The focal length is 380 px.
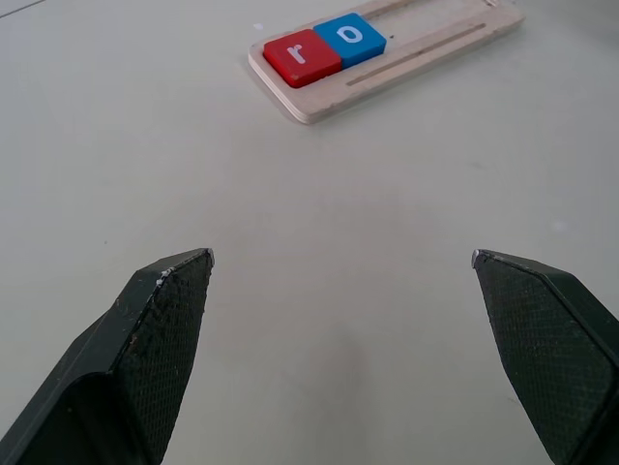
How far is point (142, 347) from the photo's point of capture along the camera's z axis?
0.063 meters

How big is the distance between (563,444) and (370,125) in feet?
0.480

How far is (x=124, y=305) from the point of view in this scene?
66 millimetres

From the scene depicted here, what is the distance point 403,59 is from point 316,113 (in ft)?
0.204

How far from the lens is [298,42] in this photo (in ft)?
0.648

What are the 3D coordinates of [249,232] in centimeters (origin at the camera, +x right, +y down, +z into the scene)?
(-2.3, 0.0, 14.6)

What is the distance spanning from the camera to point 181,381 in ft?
0.252

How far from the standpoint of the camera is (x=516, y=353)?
81 millimetres

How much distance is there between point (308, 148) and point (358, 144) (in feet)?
0.077

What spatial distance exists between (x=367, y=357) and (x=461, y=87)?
0.150m

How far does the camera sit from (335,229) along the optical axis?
0.152m

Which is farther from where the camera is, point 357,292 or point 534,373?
point 357,292

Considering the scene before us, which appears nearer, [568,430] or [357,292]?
[568,430]

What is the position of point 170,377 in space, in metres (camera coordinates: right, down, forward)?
(-0.026, 0.027, 0.072)

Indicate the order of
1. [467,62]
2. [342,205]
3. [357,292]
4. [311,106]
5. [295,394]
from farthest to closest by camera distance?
[467,62]
[311,106]
[342,205]
[357,292]
[295,394]

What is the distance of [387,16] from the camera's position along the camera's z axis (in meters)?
0.219

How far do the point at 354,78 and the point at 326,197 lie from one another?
7.4 cm

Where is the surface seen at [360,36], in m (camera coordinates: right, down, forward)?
(0.028, -0.105, 0.205)

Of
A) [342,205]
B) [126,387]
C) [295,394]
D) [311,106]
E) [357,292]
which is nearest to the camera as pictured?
[126,387]

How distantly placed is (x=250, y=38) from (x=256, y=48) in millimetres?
12

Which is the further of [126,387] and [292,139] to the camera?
[292,139]

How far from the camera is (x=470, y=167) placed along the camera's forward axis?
0.571 ft

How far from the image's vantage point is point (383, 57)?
0.203m
